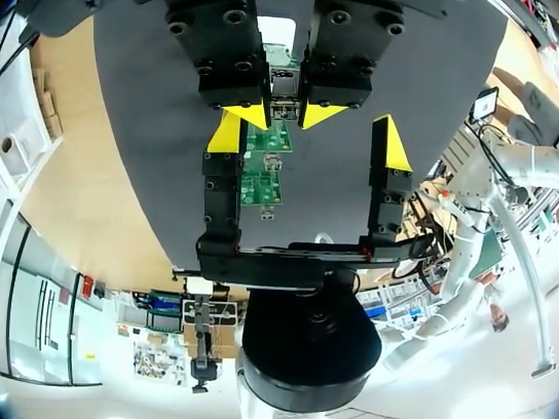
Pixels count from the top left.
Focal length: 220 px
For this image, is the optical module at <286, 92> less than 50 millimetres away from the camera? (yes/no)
No.
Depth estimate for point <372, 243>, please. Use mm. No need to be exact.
140
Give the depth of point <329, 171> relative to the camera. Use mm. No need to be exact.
419
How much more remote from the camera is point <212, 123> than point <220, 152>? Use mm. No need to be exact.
188
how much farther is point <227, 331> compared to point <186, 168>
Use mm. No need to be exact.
2618
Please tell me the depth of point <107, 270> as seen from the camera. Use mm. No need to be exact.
2421
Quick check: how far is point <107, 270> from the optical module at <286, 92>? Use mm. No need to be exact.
3619
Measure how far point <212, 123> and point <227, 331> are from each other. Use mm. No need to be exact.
3456
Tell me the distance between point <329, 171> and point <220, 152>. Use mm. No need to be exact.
333
